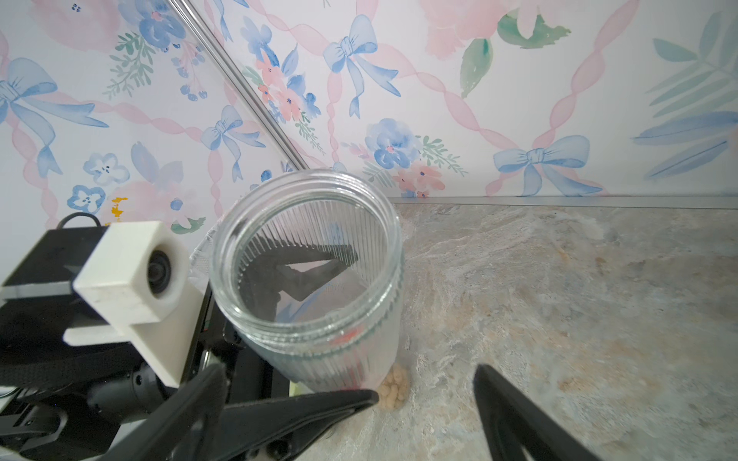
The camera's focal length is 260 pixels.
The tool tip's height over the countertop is 34 centimeters.
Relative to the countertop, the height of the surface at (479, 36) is 29 centimeters.
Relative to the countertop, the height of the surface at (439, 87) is 24 centimeters.
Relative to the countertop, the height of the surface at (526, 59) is 24 centimeters.
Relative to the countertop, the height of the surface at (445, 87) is 23 centimeters.
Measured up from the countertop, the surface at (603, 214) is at 0 centimeters.
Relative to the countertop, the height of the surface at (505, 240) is 0 centimeters.
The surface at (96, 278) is 41 centimeters above the countertop.
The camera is 43 centimeters above the countertop.
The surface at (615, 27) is 24 centimeters above the countertop.
